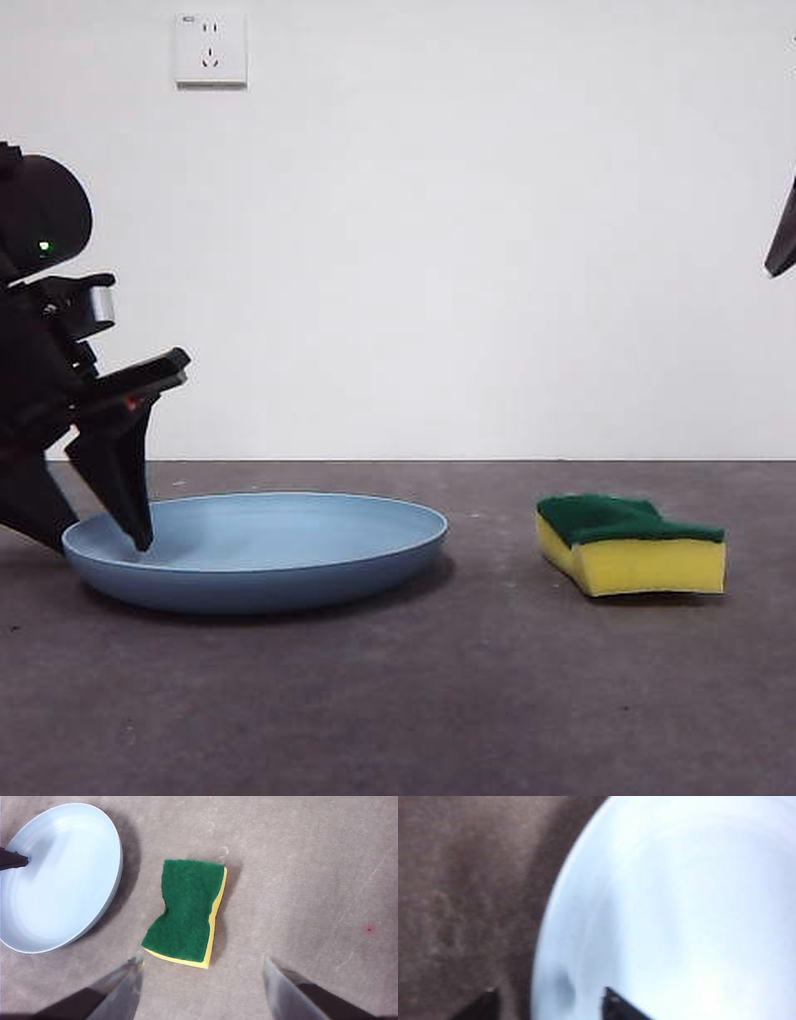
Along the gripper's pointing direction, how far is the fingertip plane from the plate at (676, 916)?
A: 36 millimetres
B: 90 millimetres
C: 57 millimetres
A
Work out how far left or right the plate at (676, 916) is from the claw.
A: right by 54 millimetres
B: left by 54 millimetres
A
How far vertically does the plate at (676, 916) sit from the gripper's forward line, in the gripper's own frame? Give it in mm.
Up by 19 millimetres.
